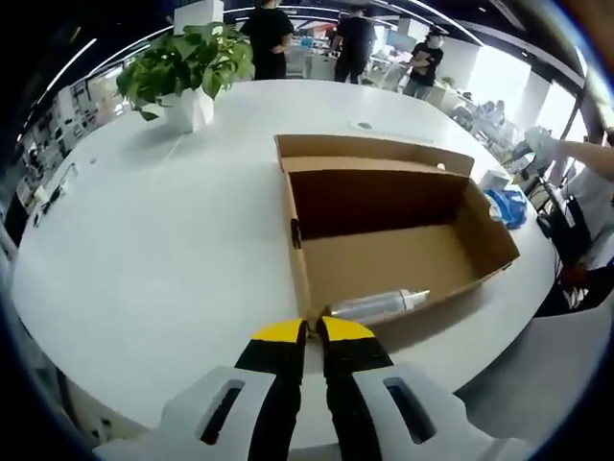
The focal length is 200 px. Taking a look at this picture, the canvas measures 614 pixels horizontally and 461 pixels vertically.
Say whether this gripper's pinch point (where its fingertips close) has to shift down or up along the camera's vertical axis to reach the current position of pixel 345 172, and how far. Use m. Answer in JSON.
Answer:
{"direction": "up", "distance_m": 0.112}

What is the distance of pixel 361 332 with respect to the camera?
0.089 meters

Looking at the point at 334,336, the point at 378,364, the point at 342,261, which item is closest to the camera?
the point at 378,364

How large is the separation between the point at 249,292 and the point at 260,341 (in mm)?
136

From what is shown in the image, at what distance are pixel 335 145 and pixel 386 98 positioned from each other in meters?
0.681

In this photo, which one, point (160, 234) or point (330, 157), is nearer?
point (160, 234)

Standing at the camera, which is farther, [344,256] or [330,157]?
[330,157]

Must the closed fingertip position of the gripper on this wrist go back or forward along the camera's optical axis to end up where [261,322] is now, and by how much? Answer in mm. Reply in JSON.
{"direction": "forward", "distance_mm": 66}

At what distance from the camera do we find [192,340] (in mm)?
164

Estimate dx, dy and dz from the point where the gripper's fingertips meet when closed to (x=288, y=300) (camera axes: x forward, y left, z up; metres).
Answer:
(0.084, 0.025, -0.026)

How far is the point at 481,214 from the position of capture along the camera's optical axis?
23.3cm

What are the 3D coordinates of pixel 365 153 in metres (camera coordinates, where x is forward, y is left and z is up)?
(0.358, -0.096, 0.144)

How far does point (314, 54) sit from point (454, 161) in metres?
2.903

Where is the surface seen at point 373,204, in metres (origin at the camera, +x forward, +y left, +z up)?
(0.254, -0.077, 0.032)

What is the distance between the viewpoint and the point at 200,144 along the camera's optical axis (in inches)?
14.95

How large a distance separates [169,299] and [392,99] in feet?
3.504

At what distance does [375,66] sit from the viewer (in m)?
3.399

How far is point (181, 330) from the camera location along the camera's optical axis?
16.7cm

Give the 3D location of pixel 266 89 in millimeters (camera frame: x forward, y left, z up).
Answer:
(663, 194, 562)

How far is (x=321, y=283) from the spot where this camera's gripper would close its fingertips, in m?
0.097

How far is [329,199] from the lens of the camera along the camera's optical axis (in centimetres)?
23.5

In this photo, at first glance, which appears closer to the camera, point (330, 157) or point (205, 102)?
point (330, 157)

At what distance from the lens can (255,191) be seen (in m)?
0.301

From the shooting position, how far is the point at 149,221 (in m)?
0.246

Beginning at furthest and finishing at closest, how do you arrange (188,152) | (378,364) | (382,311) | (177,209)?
(188,152) > (177,209) > (382,311) > (378,364)

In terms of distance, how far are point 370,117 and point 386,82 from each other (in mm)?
2043

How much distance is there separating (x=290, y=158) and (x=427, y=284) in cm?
28.6
